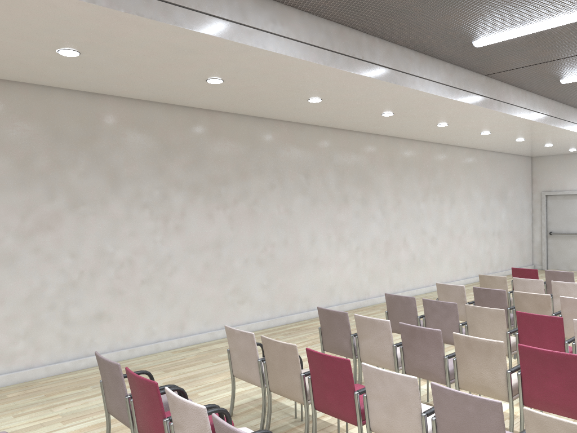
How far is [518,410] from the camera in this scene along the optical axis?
4.82 m

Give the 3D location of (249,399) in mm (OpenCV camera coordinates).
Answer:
(-401, 1897, 5197)

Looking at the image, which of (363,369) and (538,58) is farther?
(538,58)

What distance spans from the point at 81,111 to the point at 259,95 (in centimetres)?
228

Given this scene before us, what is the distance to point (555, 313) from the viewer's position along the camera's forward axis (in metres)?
6.10

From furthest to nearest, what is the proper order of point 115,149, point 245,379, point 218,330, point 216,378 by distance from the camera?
point 218,330 → point 115,149 → point 216,378 → point 245,379

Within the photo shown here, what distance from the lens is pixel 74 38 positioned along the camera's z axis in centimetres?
440

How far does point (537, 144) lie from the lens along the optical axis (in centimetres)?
1246

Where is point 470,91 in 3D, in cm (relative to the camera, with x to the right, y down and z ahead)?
(271, -187, 745)

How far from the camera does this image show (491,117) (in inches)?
339

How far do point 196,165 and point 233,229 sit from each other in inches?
46.7

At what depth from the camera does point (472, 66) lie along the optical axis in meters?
7.22

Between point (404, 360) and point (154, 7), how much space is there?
3824mm

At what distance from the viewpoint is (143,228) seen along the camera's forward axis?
6.90 meters

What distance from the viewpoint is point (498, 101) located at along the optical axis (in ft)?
26.4

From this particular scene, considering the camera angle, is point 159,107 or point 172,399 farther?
point 159,107

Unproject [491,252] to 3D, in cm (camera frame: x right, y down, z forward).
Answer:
(561, 99, 1381)

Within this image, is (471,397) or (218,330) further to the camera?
(218,330)

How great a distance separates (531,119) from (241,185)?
5306 mm

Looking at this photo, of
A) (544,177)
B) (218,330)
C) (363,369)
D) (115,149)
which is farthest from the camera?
(544,177)

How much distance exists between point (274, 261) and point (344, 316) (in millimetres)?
3374

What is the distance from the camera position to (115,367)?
3.59 metres

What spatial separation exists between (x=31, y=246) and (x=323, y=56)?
4.05 m
